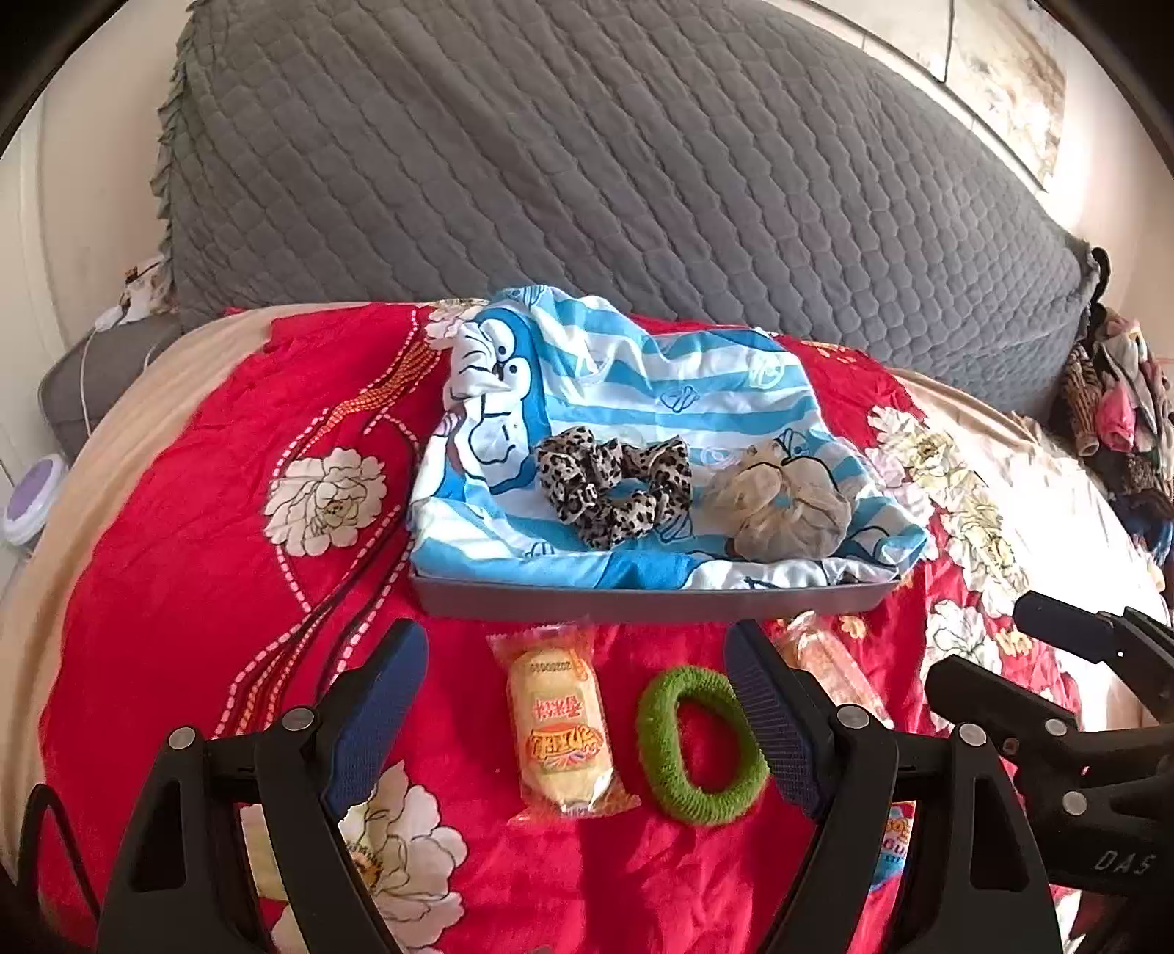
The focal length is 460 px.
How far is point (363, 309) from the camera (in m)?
0.420
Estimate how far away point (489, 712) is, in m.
0.204
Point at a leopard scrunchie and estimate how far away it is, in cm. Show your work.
Position in the image: (577, 468)
Endpoints: (551, 503), (687, 451)
Apparent size = √((687 − 551)² + (503 − 451)²) = 146 px
Real size ≈ 9.0 cm
Depth = focal length × real size / apparent size = 460 × 9.0 / 146 = 28.4 cm
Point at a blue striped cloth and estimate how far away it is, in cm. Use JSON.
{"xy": [544, 362], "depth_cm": 34.6}
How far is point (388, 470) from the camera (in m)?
0.292
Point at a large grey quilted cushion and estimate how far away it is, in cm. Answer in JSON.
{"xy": [715, 160], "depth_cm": 45.3}
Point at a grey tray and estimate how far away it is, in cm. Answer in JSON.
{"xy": [442, 597], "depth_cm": 22.4}
